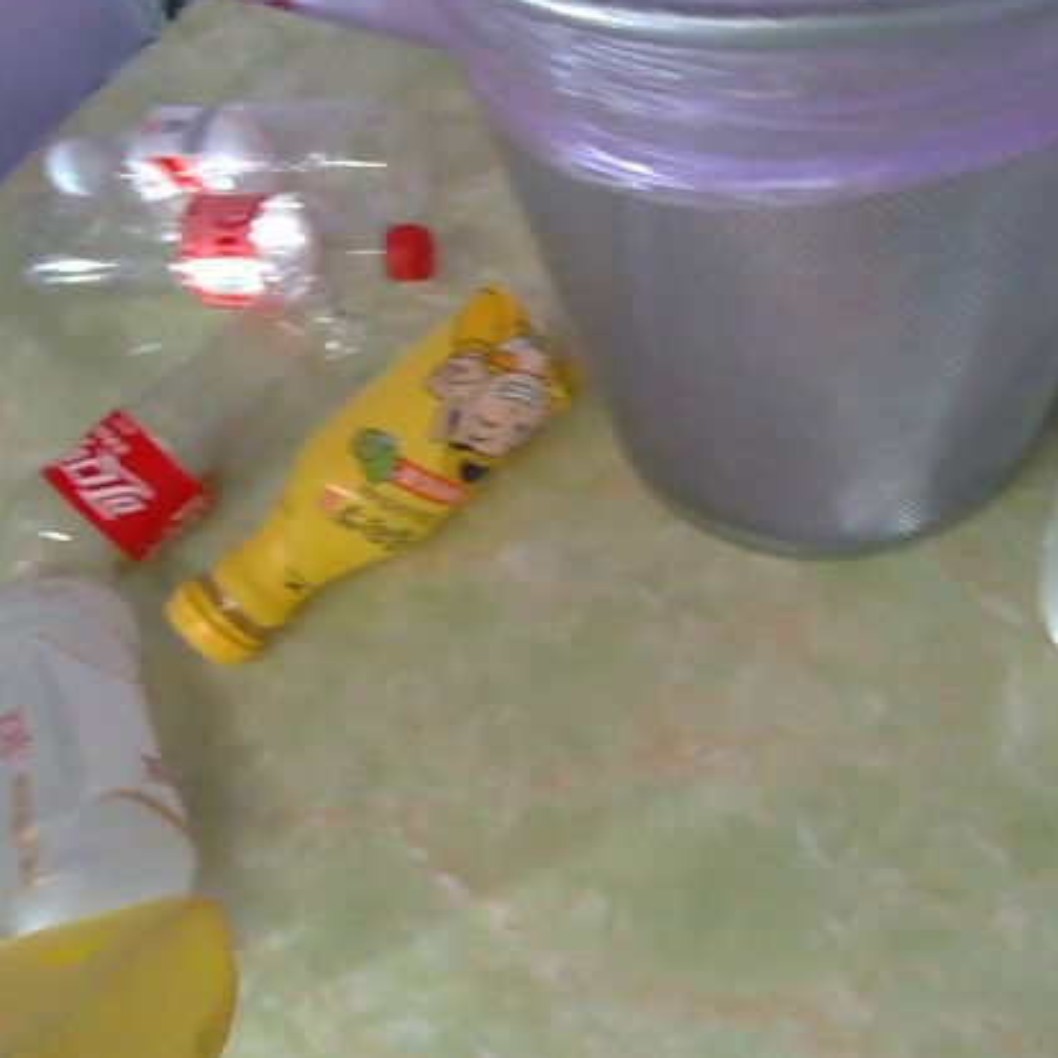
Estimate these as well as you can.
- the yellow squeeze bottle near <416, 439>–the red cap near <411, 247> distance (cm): 14.5
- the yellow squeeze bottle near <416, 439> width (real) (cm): 6.3
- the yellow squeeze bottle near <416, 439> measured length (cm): 20.2
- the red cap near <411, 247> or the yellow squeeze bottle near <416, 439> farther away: red cap
